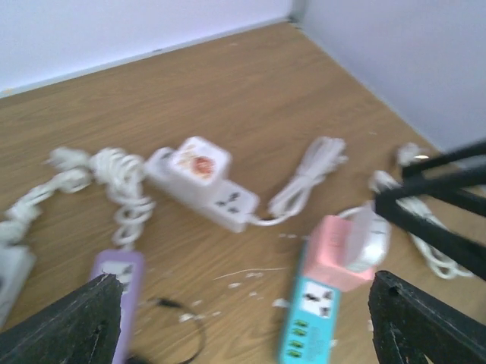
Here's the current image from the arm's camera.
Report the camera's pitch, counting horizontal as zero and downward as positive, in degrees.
56 deg
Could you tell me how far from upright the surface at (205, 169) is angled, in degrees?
87 deg
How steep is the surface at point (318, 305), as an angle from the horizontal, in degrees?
2 deg
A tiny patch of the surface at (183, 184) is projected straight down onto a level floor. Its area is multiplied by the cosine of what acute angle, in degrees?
86 deg
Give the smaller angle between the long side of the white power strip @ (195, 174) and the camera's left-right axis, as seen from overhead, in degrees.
12 deg
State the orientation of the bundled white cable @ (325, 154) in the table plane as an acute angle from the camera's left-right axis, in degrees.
48 deg
